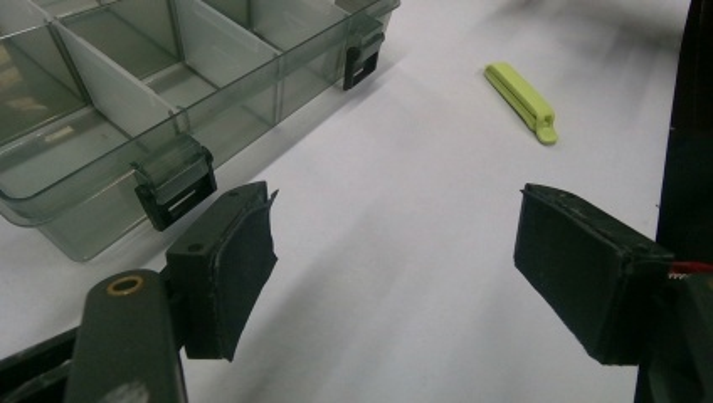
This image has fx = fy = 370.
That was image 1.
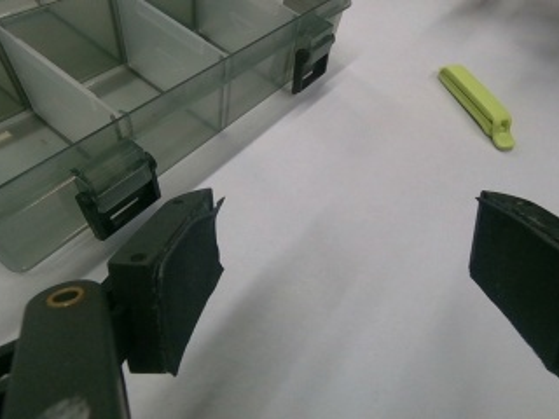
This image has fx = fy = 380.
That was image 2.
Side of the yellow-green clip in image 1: right.
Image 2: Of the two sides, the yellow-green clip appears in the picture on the right.
